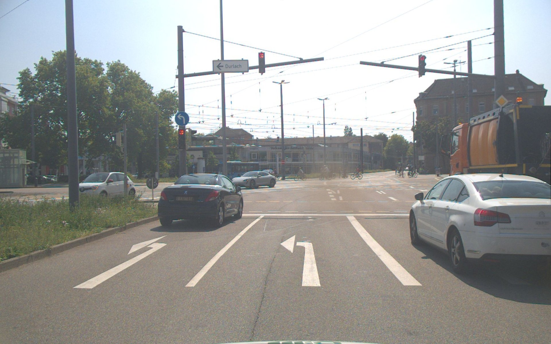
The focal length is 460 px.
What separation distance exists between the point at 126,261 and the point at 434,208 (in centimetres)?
542

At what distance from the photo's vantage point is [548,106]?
433 inches

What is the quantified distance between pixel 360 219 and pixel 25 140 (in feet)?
219

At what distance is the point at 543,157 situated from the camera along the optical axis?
11335 millimetres

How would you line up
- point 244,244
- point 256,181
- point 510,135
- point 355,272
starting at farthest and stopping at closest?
1. point 256,181
2. point 510,135
3. point 244,244
4. point 355,272

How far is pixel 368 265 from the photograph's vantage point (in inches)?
294

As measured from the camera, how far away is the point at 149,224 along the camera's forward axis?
1311cm

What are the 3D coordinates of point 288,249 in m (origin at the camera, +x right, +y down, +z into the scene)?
(0.16, 1.48, 8.98)

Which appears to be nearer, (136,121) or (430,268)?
(430,268)

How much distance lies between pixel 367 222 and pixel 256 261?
667cm

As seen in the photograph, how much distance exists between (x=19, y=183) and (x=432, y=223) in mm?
55398

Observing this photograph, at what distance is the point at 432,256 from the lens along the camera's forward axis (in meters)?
8.34

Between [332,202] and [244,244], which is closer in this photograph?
[244,244]

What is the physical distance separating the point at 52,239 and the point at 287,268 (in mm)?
4304

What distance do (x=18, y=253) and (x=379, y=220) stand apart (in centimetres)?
1023

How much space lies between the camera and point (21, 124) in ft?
223

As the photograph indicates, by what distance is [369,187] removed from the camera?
3652 cm

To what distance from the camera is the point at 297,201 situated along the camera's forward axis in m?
23.4

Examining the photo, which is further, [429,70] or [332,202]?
[332,202]

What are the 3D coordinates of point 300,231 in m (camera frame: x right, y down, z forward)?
(0.52, 1.50, 11.70)

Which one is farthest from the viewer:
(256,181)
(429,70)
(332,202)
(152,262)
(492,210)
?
(256,181)

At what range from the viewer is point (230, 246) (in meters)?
9.22

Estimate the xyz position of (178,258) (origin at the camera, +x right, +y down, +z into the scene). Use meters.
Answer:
(-1.75, 1.46, 7.95)
